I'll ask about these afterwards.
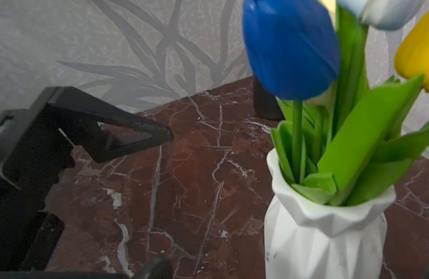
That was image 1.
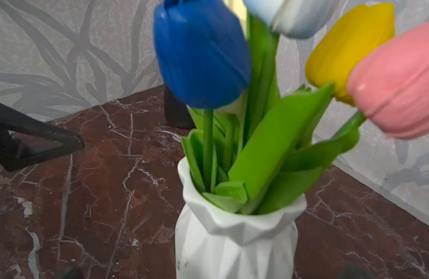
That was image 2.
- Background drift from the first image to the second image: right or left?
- left
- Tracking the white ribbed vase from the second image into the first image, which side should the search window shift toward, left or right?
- right
